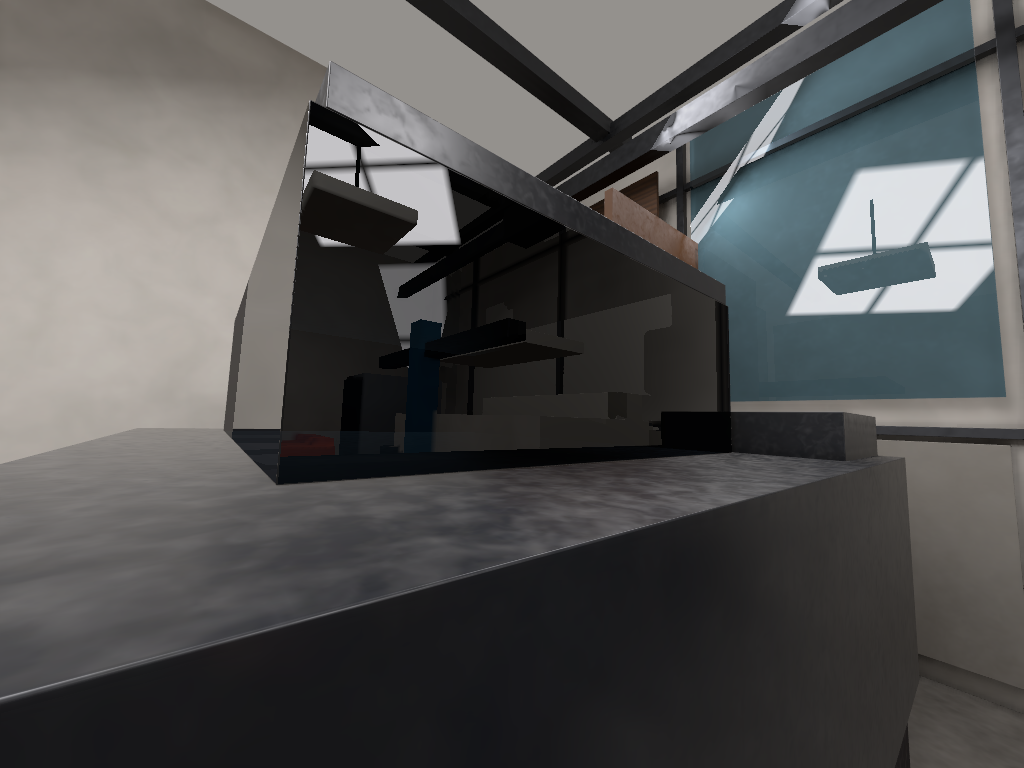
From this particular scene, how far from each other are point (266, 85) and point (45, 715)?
3.899 meters

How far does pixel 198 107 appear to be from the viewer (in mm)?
2543

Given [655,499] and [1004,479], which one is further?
[1004,479]

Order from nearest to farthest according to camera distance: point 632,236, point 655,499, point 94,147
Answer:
point 655,499 < point 632,236 < point 94,147

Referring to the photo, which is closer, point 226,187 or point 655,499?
point 655,499

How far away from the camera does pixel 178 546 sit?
0.798 ft

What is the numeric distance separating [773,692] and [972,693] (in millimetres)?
2617

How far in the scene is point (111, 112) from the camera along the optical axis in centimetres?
228.1

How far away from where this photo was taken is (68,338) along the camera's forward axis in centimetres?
212.5

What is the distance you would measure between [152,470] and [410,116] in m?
0.645

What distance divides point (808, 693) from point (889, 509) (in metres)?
0.821

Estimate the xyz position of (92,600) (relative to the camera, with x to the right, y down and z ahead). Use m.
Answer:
(-0.189, 0.098, 0.172)

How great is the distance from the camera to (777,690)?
1.603 ft

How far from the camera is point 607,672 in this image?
0.930 ft

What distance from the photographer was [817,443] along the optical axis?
1.131m

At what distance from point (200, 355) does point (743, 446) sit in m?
3.076

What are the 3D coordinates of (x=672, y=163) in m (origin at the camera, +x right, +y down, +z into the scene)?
(1.435, -1.971, 3.408)

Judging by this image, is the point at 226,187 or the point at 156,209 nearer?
the point at 156,209

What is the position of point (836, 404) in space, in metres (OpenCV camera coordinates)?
(2.029, 0.128, 2.384)

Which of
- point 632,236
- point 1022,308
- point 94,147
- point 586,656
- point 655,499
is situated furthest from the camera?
point 94,147

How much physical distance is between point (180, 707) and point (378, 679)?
0.245 feet

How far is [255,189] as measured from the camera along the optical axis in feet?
8.927

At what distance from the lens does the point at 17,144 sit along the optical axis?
2048 mm
